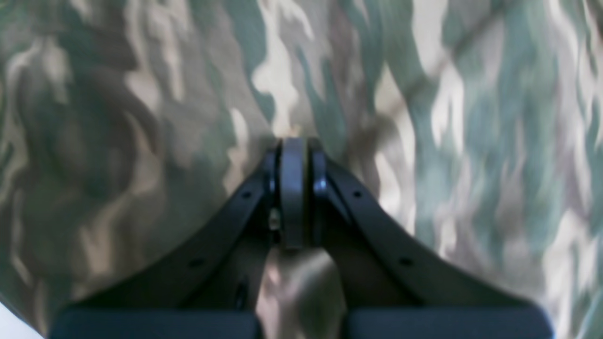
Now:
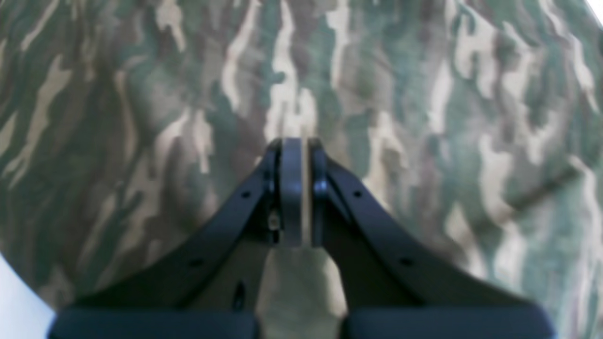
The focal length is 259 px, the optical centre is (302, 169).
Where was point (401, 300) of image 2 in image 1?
on the gripper
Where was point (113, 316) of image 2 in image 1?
on the gripper
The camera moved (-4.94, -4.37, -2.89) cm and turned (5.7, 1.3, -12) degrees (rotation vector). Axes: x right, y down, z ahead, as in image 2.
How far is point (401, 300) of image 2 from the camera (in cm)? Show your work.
Same point in image 1: it moves with the camera, so can't triangulate
Depth ~ 5.3 cm
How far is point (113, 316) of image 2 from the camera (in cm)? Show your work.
Same point in image 1: it moves with the camera, so can't triangulate
Depth ~ 3.7 cm
